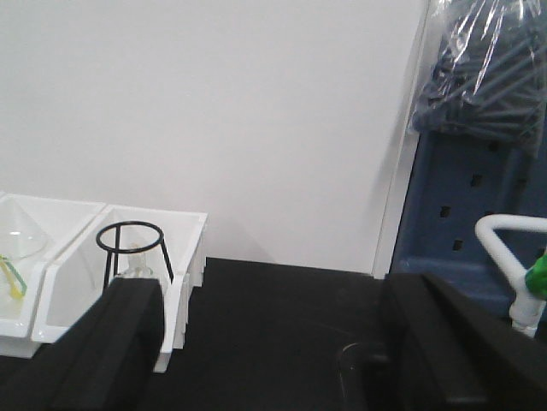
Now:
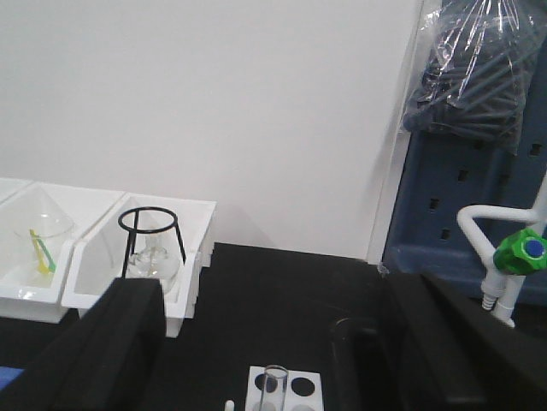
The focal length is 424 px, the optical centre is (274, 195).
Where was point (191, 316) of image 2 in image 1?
[181, 346]
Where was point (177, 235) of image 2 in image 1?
[163, 253]
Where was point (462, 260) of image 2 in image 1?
[476, 274]
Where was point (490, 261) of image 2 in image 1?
[520, 283]
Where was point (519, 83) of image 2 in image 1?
[541, 76]
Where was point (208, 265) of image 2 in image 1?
[199, 284]
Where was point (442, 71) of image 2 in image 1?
[455, 63]
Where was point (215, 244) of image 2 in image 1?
[208, 259]
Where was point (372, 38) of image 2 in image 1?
[375, 30]
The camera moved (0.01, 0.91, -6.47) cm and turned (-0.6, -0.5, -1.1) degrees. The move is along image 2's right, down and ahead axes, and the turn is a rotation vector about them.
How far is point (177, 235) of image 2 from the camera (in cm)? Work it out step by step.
In image 1: (163, 253)
Lens distortion: small
Without the rotation = (163, 253) rotated by (0.6, 0.5, 1.1) degrees = (166, 246)
Parallax in x = 166 - 177 = -11 px
Pixels from centre = 166 - 274 = -108 px
Depth = (focal length × move right - pixels from centre × move ahead) / parallax = (424 × 0.01 - (-108) × (-6.47)) / (-11) = (4.24 - 698.76) / (-11) = -694.52 / (-11) = 63.1 cm
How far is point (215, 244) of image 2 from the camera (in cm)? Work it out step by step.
In image 1: (208, 259)
Lens distortion: small
Without the rotation = (208, 259) rotated by (0.6, 0.5, 1.1) degrees = (211, 253)
Parallax in y = 253 - 244 = 9 px, too small to triangulate
Depth by eye ≈ 81.5 cm
